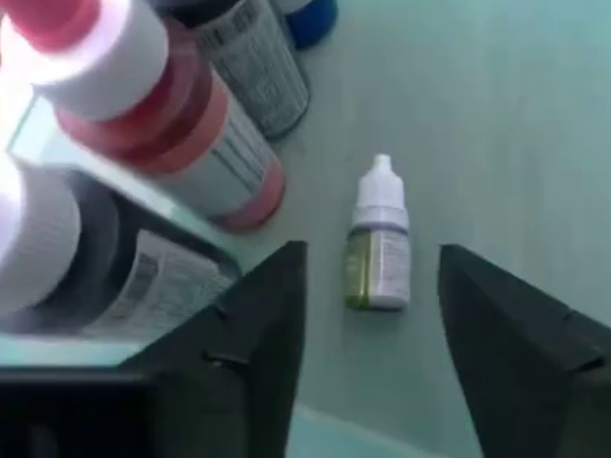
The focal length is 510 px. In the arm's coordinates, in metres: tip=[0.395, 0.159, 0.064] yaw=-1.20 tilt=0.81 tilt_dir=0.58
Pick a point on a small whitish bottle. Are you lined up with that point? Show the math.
Small whitish bottle: at (378, 243)
Where the gripper would land, going straight down: (404, 311)
Error right in the picture ≈ -0.006 m
Error up in the picture ≈ 0.020 m
Picture right, in the arm's axes = (cos(yaw), sin(yaw)) = (cos(-1.20), sin(-1.20)) = (0.362, -0.932)
Picture up, in the arm's axes = (-sin(yaw), cos(yaw)) = (0.932, 0.362)
Move = error right · picture right + error up · picture up = -0.006 · (0.362, -0.932) + 0.020 · (0.932, 0.362) = (0.016, 0.013) m
New position = tip + move = (0.395, 0.159) + (0.016, 0.013) = (0.411, 0.172) m
Length of the move = √(0.016² + 0.013²) = 0.021 m
Lined up (within 0.02 m)? 0.021 ≥ 0.02, so no
